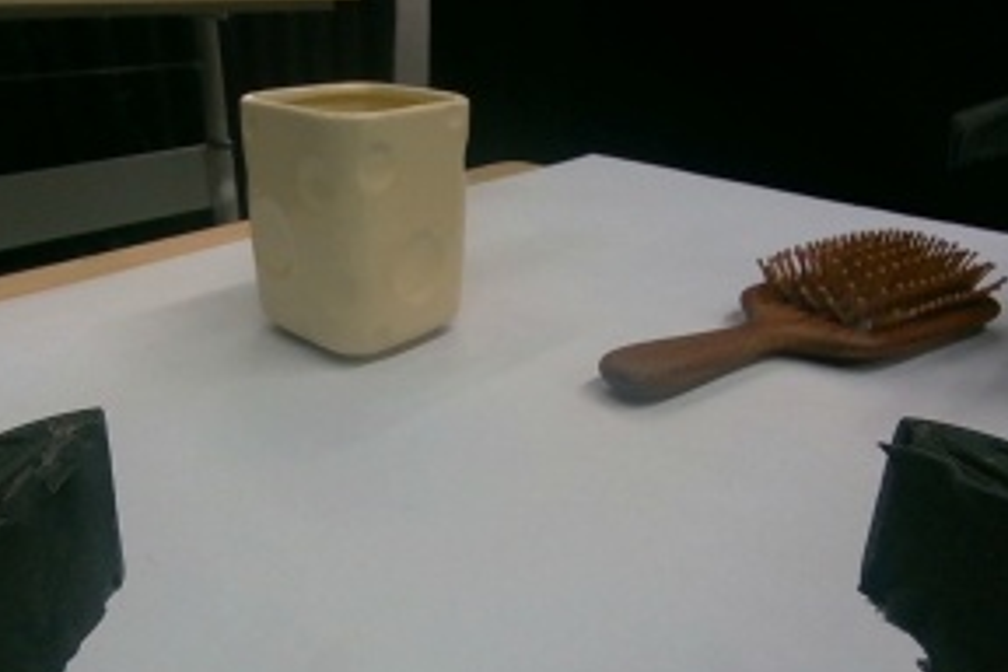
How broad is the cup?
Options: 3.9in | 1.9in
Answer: 3.9in
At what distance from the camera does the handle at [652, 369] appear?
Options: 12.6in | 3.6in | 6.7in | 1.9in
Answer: 12.6in
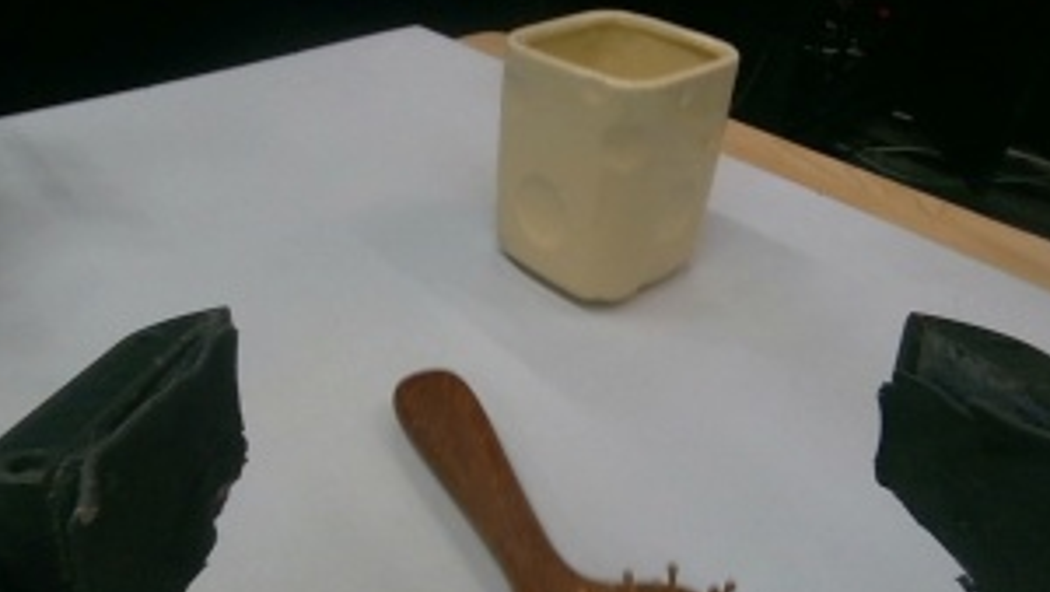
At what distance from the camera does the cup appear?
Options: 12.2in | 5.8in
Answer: 12.2in
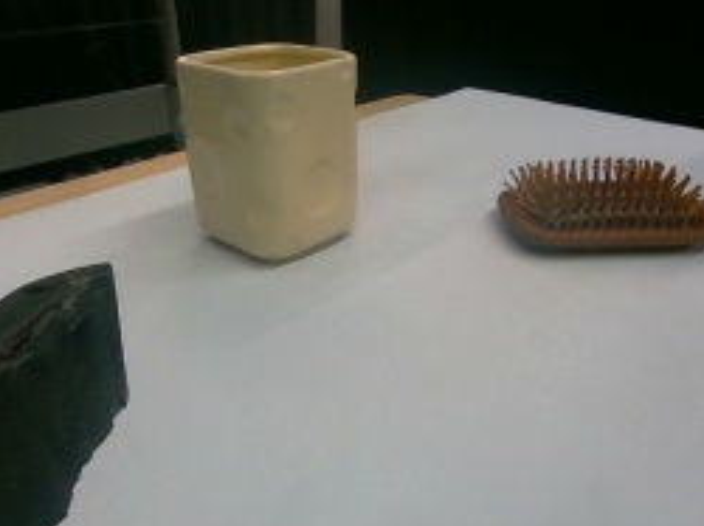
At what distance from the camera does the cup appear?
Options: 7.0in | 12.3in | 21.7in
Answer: 12.3in
